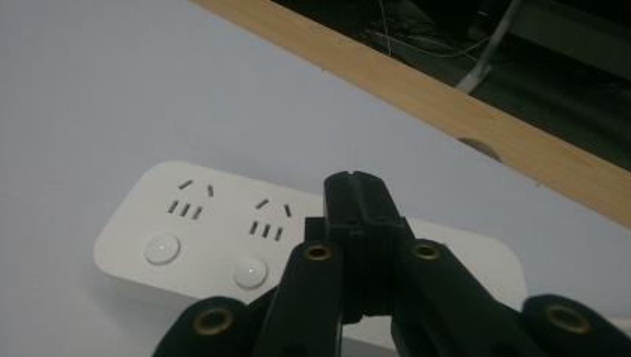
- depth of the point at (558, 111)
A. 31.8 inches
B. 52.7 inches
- B
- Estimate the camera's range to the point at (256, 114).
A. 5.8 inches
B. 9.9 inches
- B
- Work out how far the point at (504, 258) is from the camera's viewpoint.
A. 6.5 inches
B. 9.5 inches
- A
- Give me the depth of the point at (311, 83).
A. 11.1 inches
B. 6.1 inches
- A
